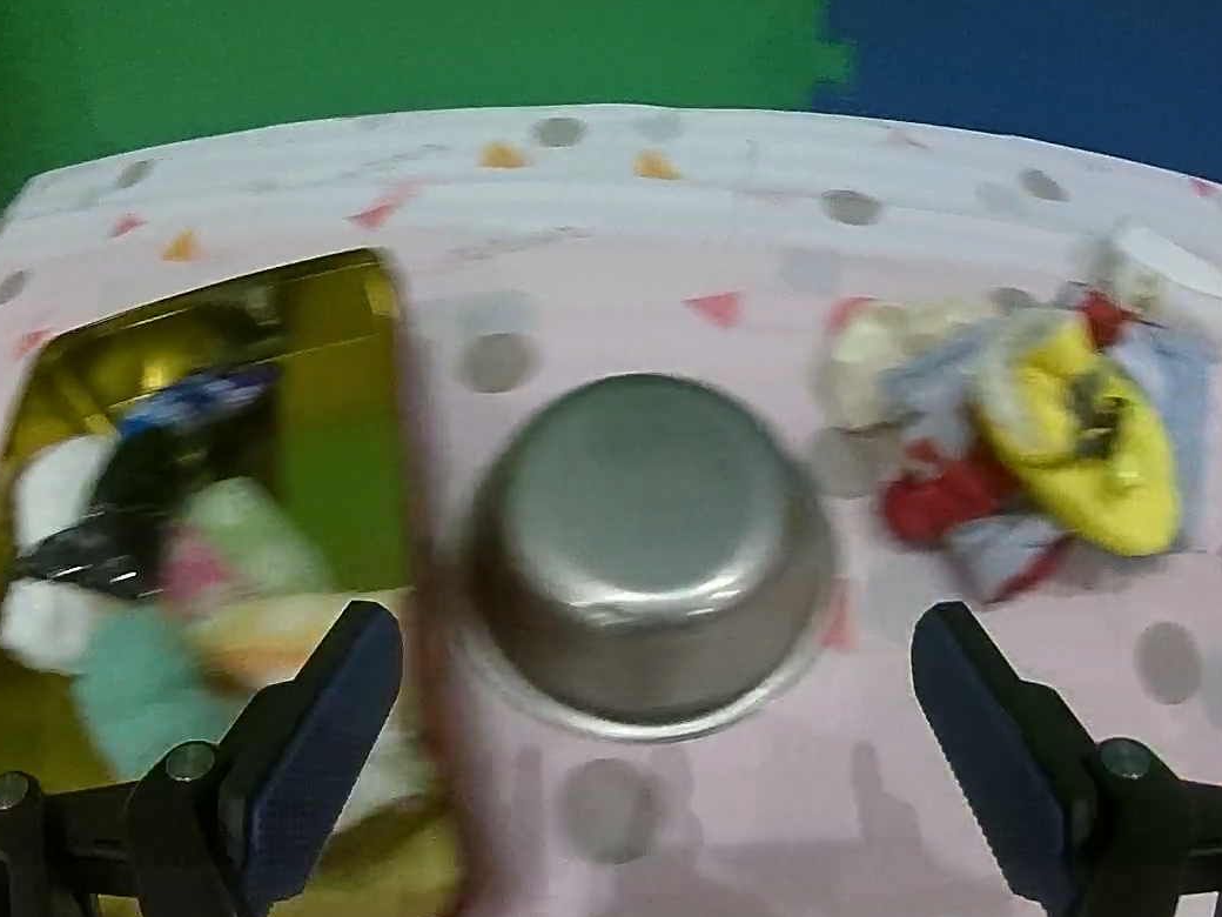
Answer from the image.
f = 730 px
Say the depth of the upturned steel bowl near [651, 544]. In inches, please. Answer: about 7.7 in
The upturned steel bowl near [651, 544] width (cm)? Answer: about 10.7 cm
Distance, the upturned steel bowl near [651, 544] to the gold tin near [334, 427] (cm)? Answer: about 14.6 cm
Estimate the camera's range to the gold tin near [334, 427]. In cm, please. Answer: about 26.4 cm
